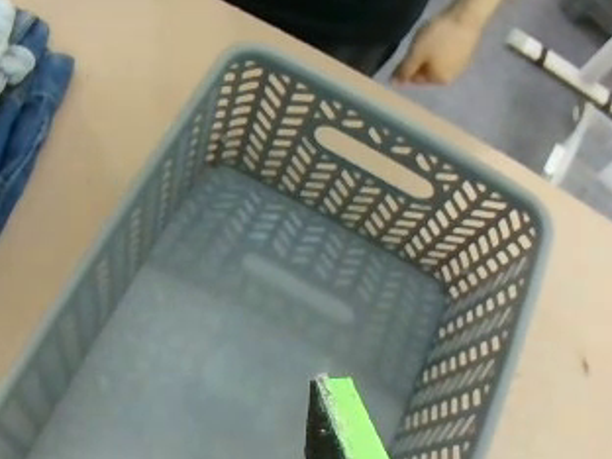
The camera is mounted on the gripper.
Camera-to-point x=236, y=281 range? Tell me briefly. Roughly 47.7 centimeters.
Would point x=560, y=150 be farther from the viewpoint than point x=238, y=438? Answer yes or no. yes
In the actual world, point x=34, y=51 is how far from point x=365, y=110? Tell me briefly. Approximately 24.6 centimeters.
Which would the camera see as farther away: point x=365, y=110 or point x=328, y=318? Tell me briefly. Farther: point x=328, y=318
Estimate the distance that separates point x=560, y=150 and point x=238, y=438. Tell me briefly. Looks like 134.5 centimeters.
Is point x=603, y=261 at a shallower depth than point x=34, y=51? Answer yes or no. no
